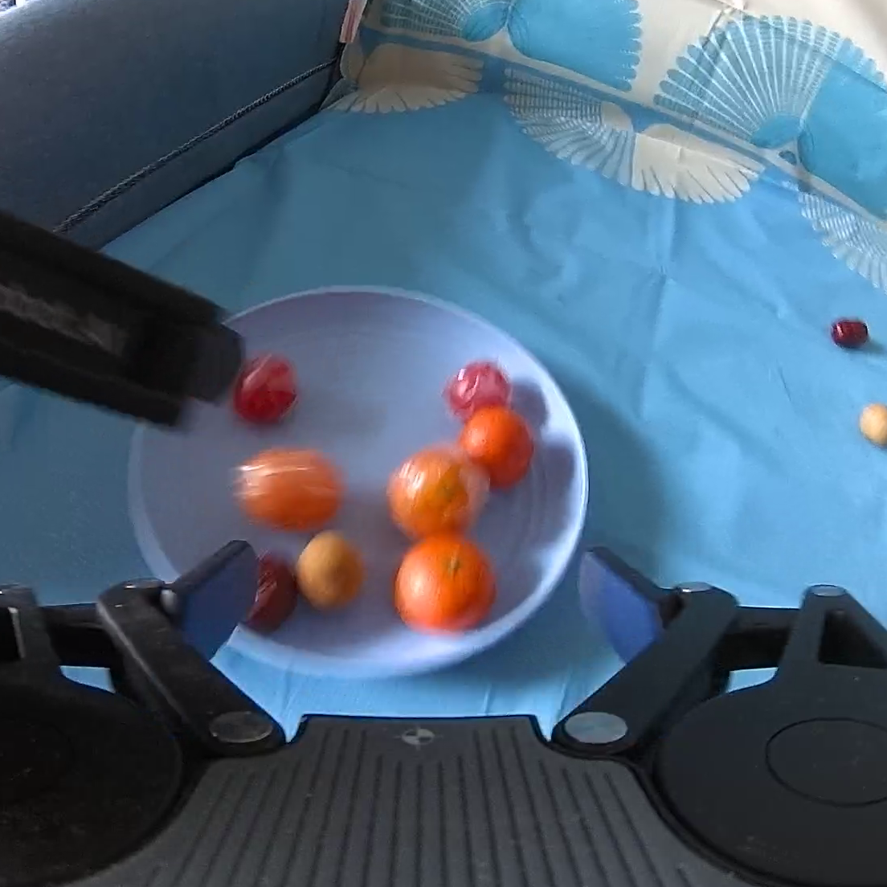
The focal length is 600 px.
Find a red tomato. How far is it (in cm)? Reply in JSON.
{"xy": [267, 379], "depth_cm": 27.1}
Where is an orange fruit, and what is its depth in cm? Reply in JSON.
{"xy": [446, 590], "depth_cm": 21.2}
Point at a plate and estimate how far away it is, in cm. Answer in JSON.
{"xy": [374, 357], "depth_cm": 30.7}
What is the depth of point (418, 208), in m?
0.414
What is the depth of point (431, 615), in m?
0.211
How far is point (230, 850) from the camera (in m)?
0.039
